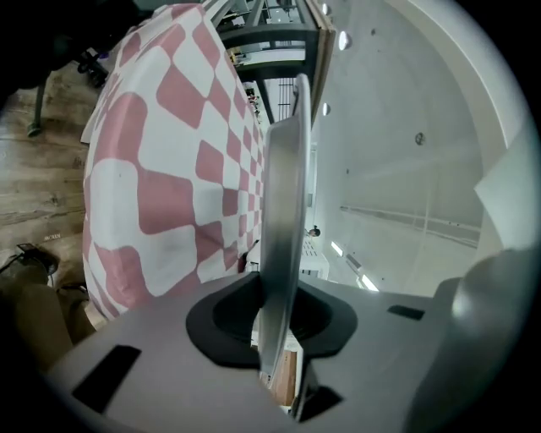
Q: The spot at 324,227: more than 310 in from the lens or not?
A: no
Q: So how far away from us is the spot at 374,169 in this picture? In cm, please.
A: 321.4 cm
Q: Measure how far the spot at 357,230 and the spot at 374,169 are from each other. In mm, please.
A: 2152 mm
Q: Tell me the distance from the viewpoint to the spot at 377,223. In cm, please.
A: 296.4 cm
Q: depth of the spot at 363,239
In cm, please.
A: 357.9 cm
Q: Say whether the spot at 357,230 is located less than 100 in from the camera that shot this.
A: no
